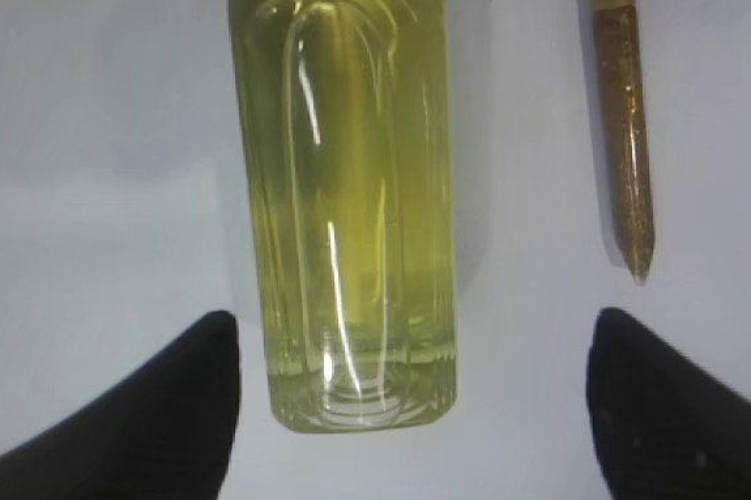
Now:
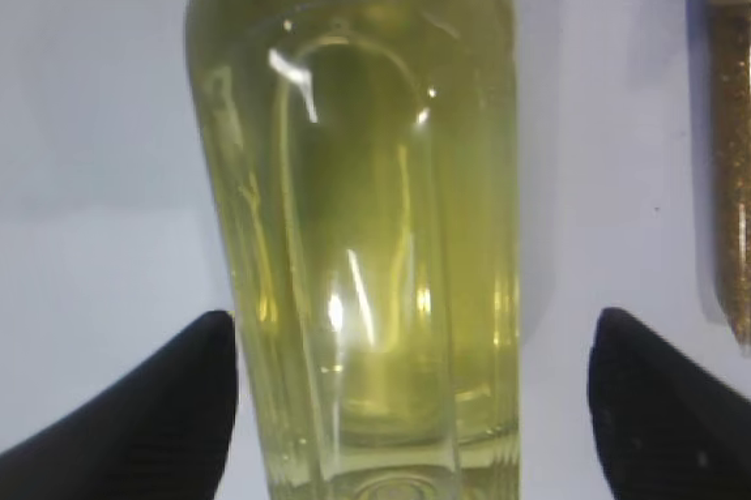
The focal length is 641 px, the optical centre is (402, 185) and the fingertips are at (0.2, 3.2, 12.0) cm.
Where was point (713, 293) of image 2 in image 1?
[612, 236]
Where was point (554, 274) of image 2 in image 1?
[492, 225]
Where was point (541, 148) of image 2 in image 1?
[477, 119]
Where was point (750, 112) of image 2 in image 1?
[625, 89]
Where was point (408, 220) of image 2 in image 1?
[374, 156]
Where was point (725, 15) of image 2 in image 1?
[602, 17]
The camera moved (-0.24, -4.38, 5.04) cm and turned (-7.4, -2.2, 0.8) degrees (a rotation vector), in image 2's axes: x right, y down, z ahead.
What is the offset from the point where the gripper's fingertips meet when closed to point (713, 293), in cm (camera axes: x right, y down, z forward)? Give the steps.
Same point in image 1: (612, 236)
Lens distortion: small
Corrected for the turn = (612, 236) rotated by (7.4, 2.2, -0.8) degrees = (639, 150)
Shift in y = 150 - 293 = -143 px
Pixels from centre = 150 - 185 = -35 px
Depth = (focal length * move down - pixels from centre * move ahead) / shift = (641 * (-4.38) - (-35) * 5.04) / (-143) = (-2807.58 - (-176.4)) / (-143) = -2631.18 / (-143) = 18.4 cm
Right of the camera = (x - centre x) * depth / focal length = (713 - 402) * 18.4 / 641 = 8.9 cm
Down from the camera = (y - centre y) * depth / focal length = (293 - 185) * 18.4 / 641 = 3.1 cm
Offset = (right, down, depth) - fingertips = (8.9, 3.1, 18.4) - (0.2, 3.2, 12.0) = (8.7, -0.1, 6.4) cm
Between the fingers? no
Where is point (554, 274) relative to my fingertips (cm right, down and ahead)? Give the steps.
Same point in image 1: (492, 225)
Lens distortion: small
Corrected for the turn = (492, 225) rotated by (7.4, 2.2, -0.8) degrees = (517, 141)
Shift in y = 141 - 274 = -133 px
Pixels from centre = 141 - 185 = -44 px
Depth = (focal length * move down - pixels from centre * move ahead) / shift = (641 * (-4.38) - (-44) * 5.04) / (-133) = (-2807.58 - (-221.76)) / (-133) = -2585.82 / (-133) = 19.4 cm
Right of the camera = (x - centre x) * depth / focal length = (554 - 402) * 19.4 / 641 = 4.6 cm
Down from the camera = (y - centre y) * depth / focal length = (274 - 185) * 19.4 / 641 = 2.7 cm
Offset = (right, down, depth) - fingertips = (4.6, 2.7, 19.4) - (0.2, 3.2, 12.0) = (4.4, -0.5, 7.4) cm
Between the fingers? no
